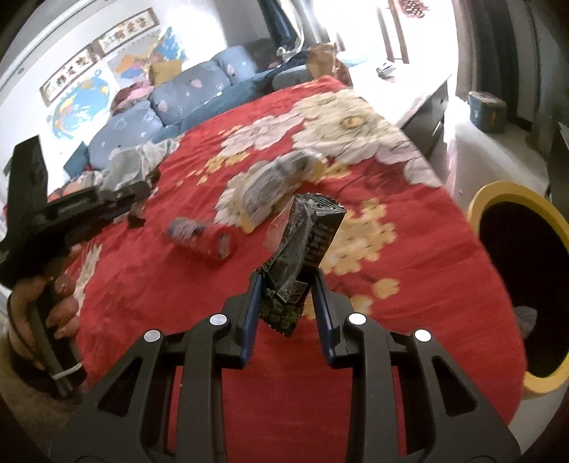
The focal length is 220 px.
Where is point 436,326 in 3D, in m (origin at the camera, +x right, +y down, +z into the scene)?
(0.091, 0.059, 0.097)

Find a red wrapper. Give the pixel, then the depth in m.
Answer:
(202, 238), 0.191 m

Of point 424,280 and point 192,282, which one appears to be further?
point 192,282

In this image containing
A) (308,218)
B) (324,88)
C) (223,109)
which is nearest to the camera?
(308,218)

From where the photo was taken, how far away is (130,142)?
1821 mm

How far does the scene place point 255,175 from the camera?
0.717 feet

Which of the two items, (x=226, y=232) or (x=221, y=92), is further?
(x=221, y=92)

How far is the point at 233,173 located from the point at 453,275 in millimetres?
286

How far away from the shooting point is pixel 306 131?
0.303 metres

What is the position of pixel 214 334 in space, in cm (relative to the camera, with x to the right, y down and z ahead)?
(-2.5, 3.8, 6.9)

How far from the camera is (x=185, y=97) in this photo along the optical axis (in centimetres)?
201.1

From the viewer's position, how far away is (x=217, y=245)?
19.0cm

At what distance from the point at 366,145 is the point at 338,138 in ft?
0.142

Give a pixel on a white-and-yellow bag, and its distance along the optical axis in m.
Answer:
[274,188], 0.208 m

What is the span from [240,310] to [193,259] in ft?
0.480

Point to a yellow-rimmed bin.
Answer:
(519,281)

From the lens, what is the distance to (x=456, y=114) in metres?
1.179

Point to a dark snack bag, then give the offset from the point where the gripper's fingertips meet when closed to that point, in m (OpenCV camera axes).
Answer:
(302,249), offset (0.008, -0.026, -0.024)

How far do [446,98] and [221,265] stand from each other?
1.595 meters

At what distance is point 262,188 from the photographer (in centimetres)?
20.7
